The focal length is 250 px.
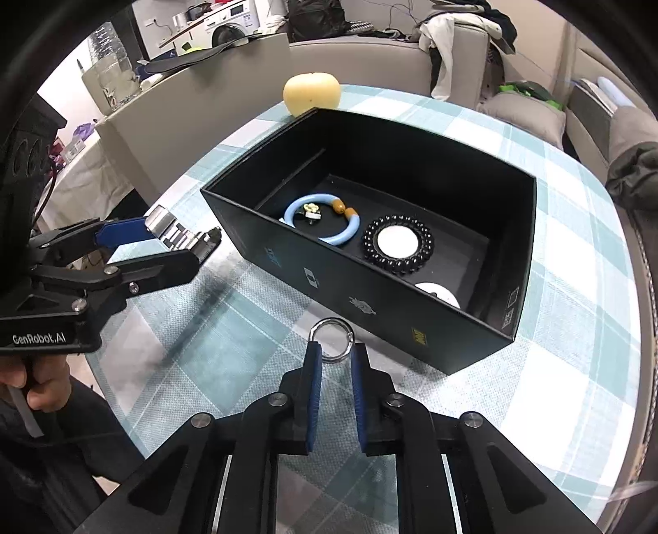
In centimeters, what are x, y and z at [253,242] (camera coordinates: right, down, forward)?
(-5.0, -2.5, 14.3)

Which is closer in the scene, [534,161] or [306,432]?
[306,432]

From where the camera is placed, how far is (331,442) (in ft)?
0.405

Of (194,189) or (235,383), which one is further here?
(194,189)

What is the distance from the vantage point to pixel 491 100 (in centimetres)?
86.8

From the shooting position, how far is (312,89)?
0.239m

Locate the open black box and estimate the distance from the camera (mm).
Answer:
[522, 255], 94 mm

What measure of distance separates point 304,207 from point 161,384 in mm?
179

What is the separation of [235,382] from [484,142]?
37.5 cm

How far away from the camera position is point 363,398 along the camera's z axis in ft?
0.268

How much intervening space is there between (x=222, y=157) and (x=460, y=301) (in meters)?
0.315

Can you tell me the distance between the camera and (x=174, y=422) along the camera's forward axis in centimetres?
13.0

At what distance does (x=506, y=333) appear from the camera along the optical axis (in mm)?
76

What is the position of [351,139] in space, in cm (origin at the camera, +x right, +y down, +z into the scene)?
(1.1, -11.5, 17.7)

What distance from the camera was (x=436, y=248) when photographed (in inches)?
6.91

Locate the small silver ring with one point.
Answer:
(332, 340)

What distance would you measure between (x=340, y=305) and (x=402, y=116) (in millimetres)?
299

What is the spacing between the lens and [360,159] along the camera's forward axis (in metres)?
0.191
